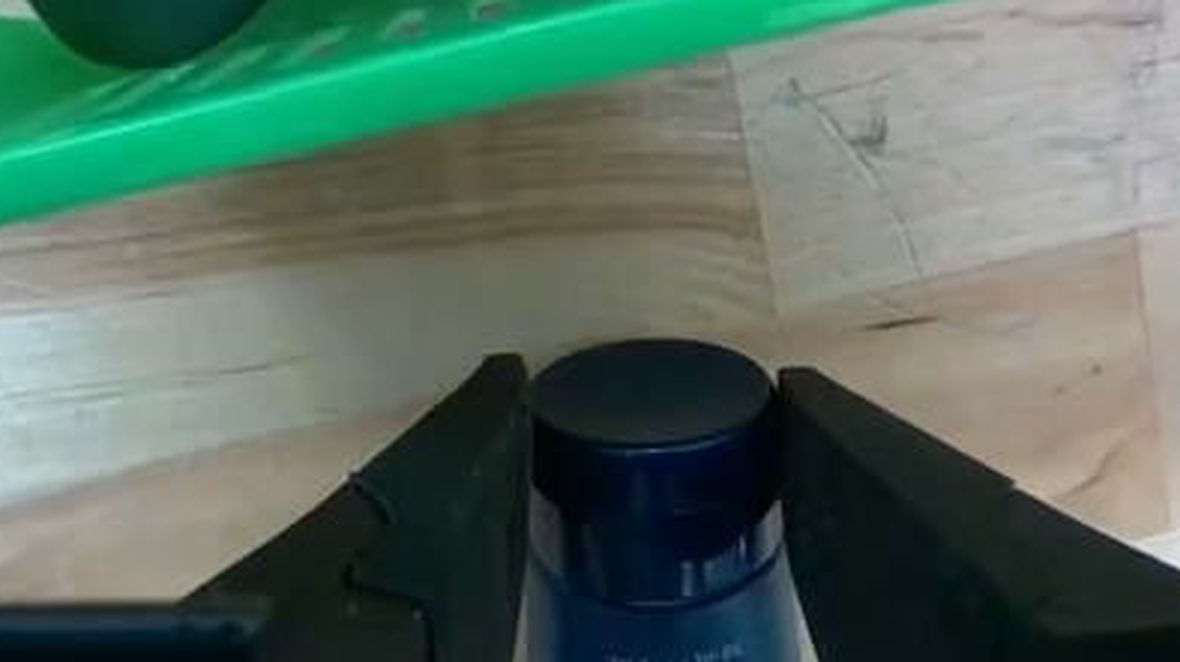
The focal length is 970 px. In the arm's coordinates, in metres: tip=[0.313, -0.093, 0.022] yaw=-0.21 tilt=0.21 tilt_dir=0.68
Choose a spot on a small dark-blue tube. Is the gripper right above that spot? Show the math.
Small dark-blue tube: pixel (645, 645)
Spot straight below the gripper: (652, 402)
Error right in the picture ≈ -0.002 m
Error up in the picture ≈ -0.023 m
Picture right, in the arm's axes = (cos(yaw), sin(yaw)) = (cos(-0.21), sin(-0.21)) = (0.978, -0.208)
Picture up, in the arm's axes = (-sin(yaw), cos(yaw)) = (0.208, 0.978)
Move = error right * picture right + error up * picture up = -0.002 * (0.978, -0.208) + (-0.023) * (0.208, 0.978) = (-0.007, -0.022) m
Goal = tip + move = (0.313, -0.093) + (-0.007, -0.022) = (0.306, -0.115) m
Length of the move = sqrt((-0.007)^2 + (-0.022)^2) = 0.023 m
Lined up (within 0.02 m)? 0.023 >= 0.02, so no
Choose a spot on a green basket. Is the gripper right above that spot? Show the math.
Green basket: pixel (348, 109)
Spot straight below the gripper: (652, 402)
Error right in the picture ≈ -0.029 m
Error up in the picture ≈ 0.036 m
Picture right, in the arm's axes = (cos(yaw), sin(yaw)) = (cos(-0.21), sin(-0.21)) = (0.978, -0.208)
Picture up, in the arm's axes = (-sin(yaw), cos(yaw)) = (0.208, 0.978)
Move = error right * picture right + error up * picture up = -0.029 * (0.978, -0.208) + 0.036 * (0.208, 0.978) = (-0.021, 0.041) m
Goal = tip + move = (0.313, -0.093) + (-0.021, 0.041) = (0.292, -0.052) m
Length of the move = sqrt((-0.021)^2 + 0.041^2) = 0.046 m
Lined up (within 0.02 m)? 0.046 >= 0.02, so no
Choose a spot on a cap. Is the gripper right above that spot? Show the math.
Cap: pixel (582, 558)
Spot straight below the gripper: (652, 402)
Error right in the picture ≈ -0.009 m
Error up in the picture ≈ -0.014 m
Picture right, in the arm's axes = (cos(yaw), sin(yaw)) = (cos(-0.21), sin(-0.21)) = (0.978, -0.208)
Picture up, in the arm's axes = (-sin(yaw), cos(yaw)) = (0.208, 0.978)
Move = error right * picture right + error up * picture up = -0.009 * (0.978, -0.208) + (-0.014) * (0.208, 0.978) = (-0.012, -0.012) m
Goal = tip + move = (0.313, -0.093) + (-0.012, -0.012) = (0.301, -0.105) m
Length of the move = sqrt((-0.012)^2 + (-0.012)^2) = 0.017 m
Lined up (within 0.02 m)? 0.017 < 0.02, so yes
